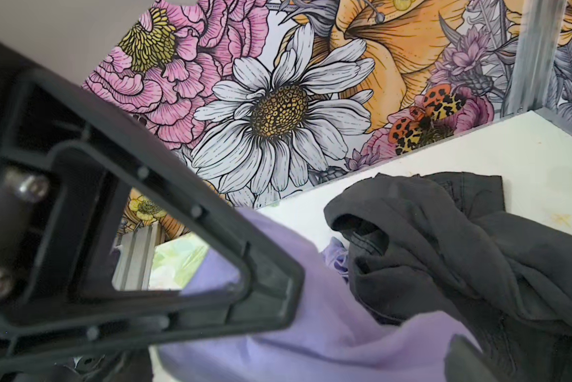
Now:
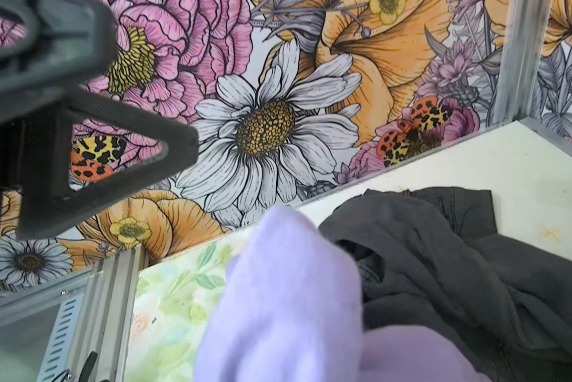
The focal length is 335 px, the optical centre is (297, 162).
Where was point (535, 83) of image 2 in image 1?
[551, 73]
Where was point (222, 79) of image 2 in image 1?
[238, 61]
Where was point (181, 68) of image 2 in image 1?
[200, 49]
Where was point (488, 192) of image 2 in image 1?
[498, 178]
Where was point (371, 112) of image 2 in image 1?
[384, 99]
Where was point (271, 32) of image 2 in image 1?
[287, 16]
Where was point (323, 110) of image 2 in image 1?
[336, 95]
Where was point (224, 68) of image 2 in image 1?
[241, 50]
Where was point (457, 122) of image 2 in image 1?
[470, 112]
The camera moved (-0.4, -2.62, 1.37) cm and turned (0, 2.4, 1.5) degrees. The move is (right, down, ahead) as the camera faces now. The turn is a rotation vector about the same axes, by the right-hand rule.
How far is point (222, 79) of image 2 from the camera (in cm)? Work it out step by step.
Match in image 1: (238, 61)
Lens distortion: small, but non-square pixels can throw off triangulation
Depth by eye: about 47.9 cm
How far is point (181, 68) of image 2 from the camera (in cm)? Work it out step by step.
Match in image 1: (200, 49)
Lens distortion: small, but non-square pixels can throw off triangulation
Depth by eye: about 45.6 cm
